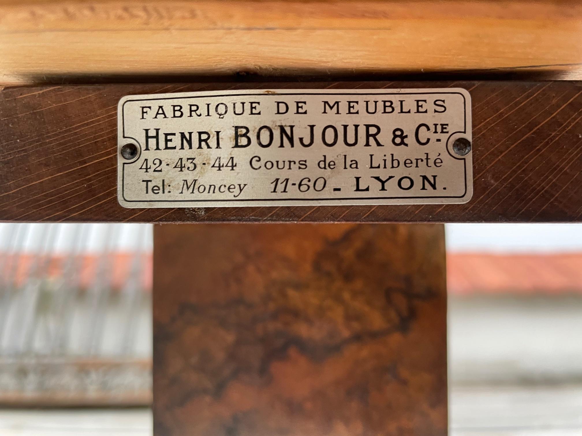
Determine the length of the rectangular nameplate. Report lengths in meters.
=> 0.060 metres
